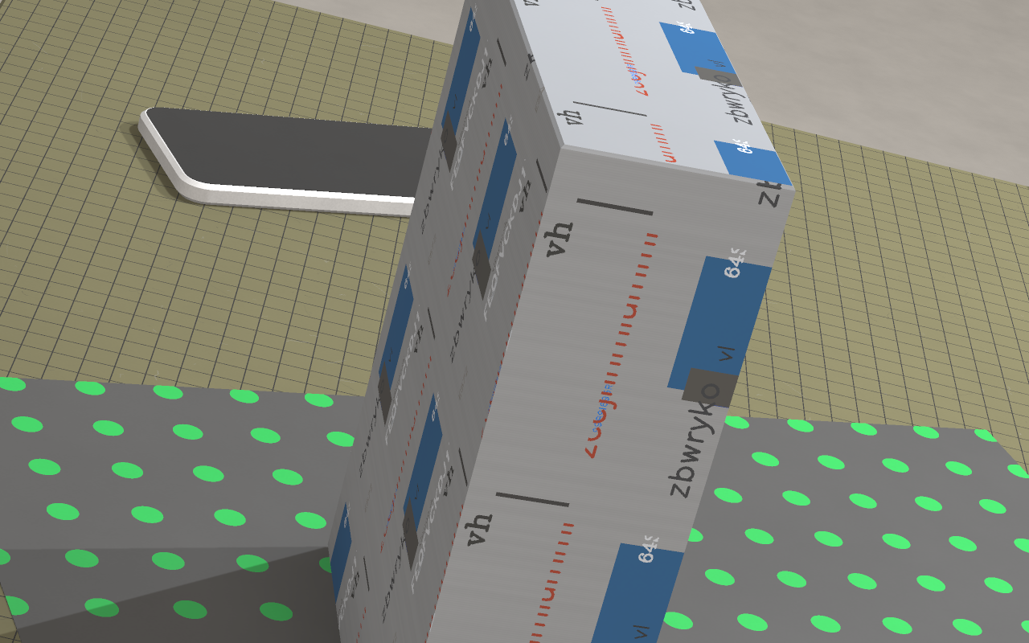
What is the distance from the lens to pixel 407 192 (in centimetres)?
113.5

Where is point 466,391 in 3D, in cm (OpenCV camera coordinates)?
(-1.2, 1.7, 73.9)

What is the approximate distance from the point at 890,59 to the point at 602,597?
9.155ft

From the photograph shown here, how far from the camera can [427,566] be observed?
75.0 cm

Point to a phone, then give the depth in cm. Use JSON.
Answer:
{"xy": [287, 161], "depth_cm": 113.4}

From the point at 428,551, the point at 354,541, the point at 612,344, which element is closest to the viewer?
the point at 612,344

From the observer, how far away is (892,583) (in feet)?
3.16

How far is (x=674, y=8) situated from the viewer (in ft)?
2.59

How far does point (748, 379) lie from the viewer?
3.539 ft

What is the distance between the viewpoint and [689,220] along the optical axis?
69.4 centimetres

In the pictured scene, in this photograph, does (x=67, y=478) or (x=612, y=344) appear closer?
(x=612, y=344)

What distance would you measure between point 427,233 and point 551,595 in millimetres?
131

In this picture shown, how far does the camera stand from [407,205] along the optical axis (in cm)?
113.1

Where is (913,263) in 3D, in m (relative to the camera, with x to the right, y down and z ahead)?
(0.160, -0.023, 1.219)

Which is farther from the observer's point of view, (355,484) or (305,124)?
(305,124)

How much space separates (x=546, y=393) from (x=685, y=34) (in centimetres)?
11.6

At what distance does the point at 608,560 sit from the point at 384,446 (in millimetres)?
119

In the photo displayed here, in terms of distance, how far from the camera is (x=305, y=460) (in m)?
0.94
